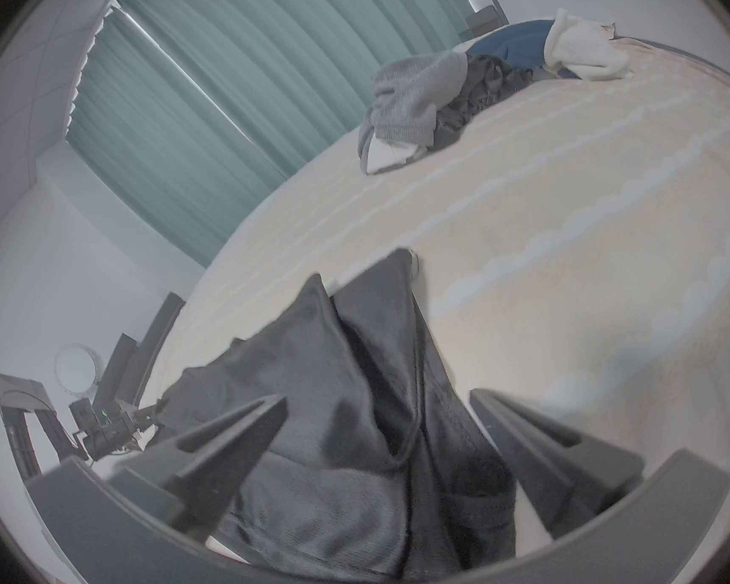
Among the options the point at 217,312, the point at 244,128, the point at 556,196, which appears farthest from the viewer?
the point at 244,128

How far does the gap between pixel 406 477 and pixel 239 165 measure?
2.01 m

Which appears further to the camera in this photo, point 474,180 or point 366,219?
point 366,219

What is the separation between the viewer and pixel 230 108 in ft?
3.63

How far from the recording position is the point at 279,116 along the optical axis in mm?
1184

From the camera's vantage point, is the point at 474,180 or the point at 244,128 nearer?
the point at 474,180

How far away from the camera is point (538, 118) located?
0.17 metres

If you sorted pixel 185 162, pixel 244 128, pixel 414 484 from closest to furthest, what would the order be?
pixel 414 484 < pixel 244 128 < pixel 185 162

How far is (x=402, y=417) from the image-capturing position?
0.10m

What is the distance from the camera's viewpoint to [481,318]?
0.11 m

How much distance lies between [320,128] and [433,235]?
5.107 feet

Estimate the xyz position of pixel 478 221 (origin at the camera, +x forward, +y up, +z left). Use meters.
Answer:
(0.147, 0.052, -0.085)

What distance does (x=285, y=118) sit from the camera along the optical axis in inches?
47.05

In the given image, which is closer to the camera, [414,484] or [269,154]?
[414,484]

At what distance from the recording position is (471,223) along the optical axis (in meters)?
0.15

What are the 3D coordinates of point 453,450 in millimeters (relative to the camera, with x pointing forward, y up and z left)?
(81, -71, -39)

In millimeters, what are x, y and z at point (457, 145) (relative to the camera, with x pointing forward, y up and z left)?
(232, 186, -117)

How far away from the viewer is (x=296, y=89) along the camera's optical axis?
41.58 inches

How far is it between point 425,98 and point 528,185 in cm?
19.2

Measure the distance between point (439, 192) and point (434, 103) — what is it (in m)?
0.16

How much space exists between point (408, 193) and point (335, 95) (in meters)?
1.45

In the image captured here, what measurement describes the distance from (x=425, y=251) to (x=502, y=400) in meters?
0.12

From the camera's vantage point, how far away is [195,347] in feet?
1.48
